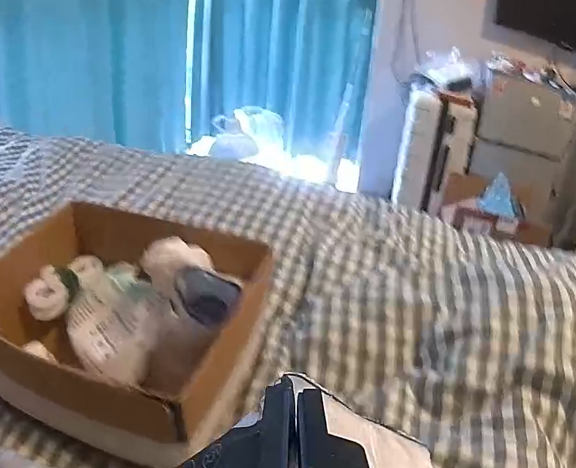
(1) The spot at (172, 64) is how far from the spot at (393, 55) in millimeters? Number only.
Solution: 1084
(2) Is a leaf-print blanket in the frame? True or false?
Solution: False.
(3) Point to a bed. Not visible? Then just say "N/A".
Solution: (475, 319)
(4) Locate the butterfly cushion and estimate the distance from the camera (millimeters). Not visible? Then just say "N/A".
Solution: N/A
